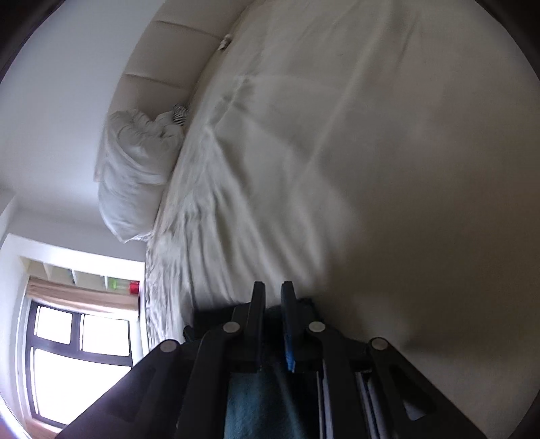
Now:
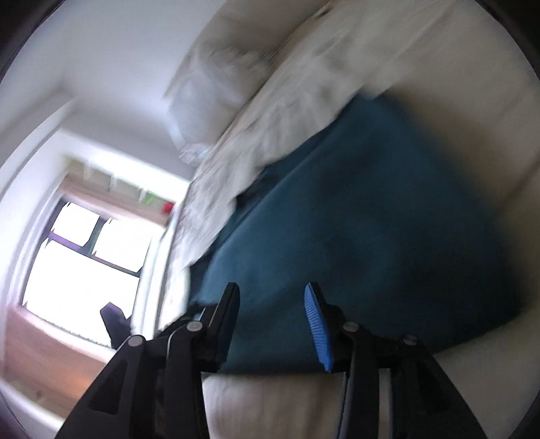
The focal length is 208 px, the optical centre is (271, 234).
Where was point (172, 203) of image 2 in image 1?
[137, 283]
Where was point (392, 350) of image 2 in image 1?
on the gripper
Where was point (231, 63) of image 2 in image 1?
[143, 135]
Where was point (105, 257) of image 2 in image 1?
[92, 350]
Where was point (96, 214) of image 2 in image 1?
[69, 313]
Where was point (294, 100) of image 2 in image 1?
[200, 204]
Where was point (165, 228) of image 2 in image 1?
[138, 309]
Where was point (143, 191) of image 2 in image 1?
[106, 277]
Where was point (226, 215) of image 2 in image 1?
hidden
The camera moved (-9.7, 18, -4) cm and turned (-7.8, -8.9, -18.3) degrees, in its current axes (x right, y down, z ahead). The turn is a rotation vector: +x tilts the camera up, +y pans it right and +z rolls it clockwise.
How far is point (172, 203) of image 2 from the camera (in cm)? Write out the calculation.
Match in image 1: (137, 283)
Lens distortion: too large to triangulate
Estimated depth ≈ 238.3 cm
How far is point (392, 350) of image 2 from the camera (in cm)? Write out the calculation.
Match in image 1: it moves with the camera, so can't triangulate
Estimated depth ≈ 6.0 cm
